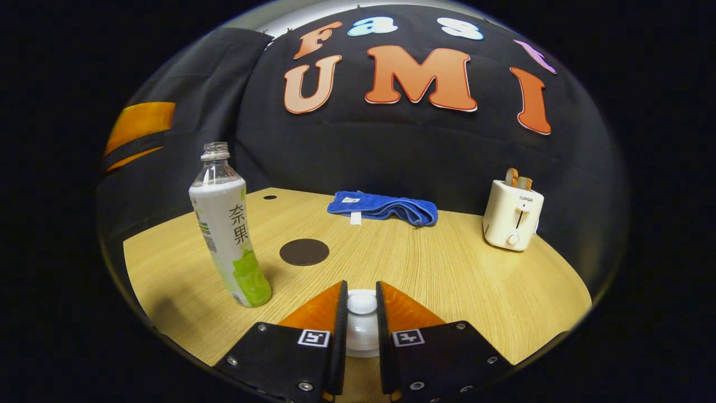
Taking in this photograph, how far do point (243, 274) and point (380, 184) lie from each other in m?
0.52

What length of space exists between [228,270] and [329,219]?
1.158 feet

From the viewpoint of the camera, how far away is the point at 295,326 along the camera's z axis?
0.08 m

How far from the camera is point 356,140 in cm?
57.3

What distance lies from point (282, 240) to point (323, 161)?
405 mm

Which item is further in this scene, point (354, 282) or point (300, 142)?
point (300, 142)

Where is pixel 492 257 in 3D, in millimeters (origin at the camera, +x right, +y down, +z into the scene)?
(276, 122, 281)

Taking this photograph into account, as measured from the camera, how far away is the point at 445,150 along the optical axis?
1.553 ft

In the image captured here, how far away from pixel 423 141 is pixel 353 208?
0.32 meters

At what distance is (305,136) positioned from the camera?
2.075ft

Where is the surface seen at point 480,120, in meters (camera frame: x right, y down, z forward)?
(0.361, -0.290, 0.381)

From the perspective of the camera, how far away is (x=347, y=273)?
0.26 metres

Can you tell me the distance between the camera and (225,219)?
122 millimetres

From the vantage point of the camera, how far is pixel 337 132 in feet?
1.92

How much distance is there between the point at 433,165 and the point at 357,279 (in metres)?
0.44

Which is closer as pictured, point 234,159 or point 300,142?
point 300,142

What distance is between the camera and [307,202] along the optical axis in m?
0.60

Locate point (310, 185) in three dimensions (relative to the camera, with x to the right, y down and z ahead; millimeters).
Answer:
(-201, -95, 711)

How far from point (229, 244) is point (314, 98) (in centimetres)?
67.3

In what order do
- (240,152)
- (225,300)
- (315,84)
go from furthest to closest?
(240,152) > (315,84) > (225,300)

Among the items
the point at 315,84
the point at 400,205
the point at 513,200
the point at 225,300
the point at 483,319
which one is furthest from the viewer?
the point at 315,84

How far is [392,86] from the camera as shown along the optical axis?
1.488ft

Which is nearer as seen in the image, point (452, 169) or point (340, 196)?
point (452, 169)
